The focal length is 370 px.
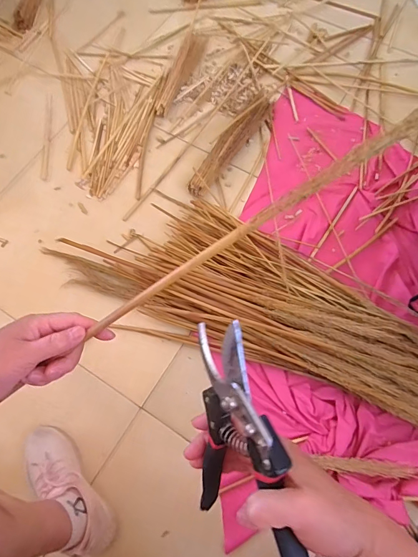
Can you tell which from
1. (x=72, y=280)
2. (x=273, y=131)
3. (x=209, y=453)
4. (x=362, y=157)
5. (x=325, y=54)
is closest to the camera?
(x=362, y=157)

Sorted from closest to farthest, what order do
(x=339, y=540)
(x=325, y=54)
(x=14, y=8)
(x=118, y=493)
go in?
(x=339, y=540)
(x=118, y=493)
(x=325, y=54)
(x=14, y=8)

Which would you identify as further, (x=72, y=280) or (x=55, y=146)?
(x=55, y=146)

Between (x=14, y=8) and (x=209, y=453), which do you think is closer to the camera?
(x=209, y=453)

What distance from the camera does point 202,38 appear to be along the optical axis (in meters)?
1.10

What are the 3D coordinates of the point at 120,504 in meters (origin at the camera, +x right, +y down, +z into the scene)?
(-0.166, 0.424, 0.688)

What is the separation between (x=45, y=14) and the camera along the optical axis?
45.80 inches

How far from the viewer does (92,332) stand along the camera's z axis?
14.20 inches

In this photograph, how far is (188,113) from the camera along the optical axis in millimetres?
1004

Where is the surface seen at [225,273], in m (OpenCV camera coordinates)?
(0.036, -0.010, 0.792)

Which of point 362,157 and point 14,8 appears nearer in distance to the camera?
point 362,157

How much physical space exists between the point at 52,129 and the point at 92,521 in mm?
934

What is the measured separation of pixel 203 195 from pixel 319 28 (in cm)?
68.4

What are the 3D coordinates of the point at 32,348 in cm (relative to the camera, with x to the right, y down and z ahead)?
(-16.2, 6.4, 33.8)

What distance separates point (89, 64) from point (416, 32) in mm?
968

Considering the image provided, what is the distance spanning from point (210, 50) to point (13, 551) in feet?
3.98

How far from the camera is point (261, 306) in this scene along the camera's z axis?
0.72 m

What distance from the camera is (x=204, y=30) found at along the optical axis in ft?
3.64

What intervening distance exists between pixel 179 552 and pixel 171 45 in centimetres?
126.9

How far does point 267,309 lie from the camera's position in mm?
719

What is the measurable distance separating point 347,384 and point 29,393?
0.68 m

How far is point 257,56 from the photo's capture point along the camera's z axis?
1.05m

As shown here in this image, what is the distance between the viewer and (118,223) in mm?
891
